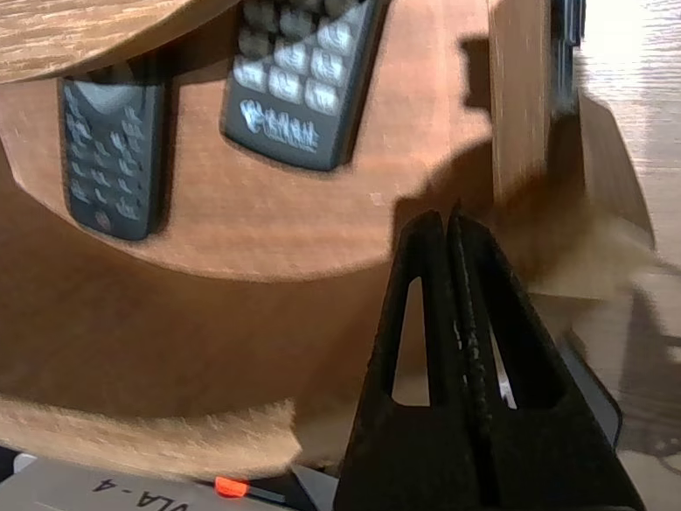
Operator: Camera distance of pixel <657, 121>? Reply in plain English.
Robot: The camera is 56.0 centimeters from pixel <657, 121>.
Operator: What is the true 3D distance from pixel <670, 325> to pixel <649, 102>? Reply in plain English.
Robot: Just about 26.2 centimeters.
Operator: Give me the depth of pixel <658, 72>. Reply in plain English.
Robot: Somewhere near 54.3 centimeters.
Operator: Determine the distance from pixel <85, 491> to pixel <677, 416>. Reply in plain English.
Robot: 66.2 centimeters or so.
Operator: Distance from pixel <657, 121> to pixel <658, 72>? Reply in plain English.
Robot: 5.0 centimeters or so.
